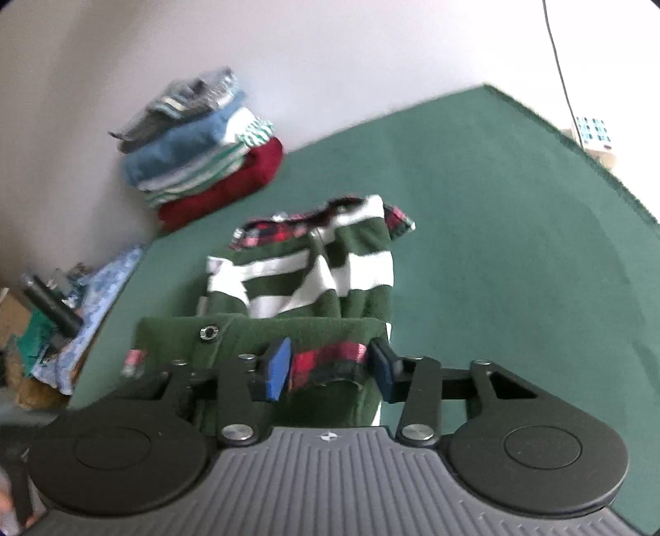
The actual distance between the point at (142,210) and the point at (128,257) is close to 13.8 cm.
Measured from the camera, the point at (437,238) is 24.8 cm away.
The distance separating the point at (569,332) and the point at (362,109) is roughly 53.1 cm.
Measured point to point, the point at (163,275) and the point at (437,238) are 41.2 cm apart.
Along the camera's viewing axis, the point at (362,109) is 53.4 cm out.
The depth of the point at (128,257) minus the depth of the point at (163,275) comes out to 21.6 cm.
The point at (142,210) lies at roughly 71.2 cm from the camera.
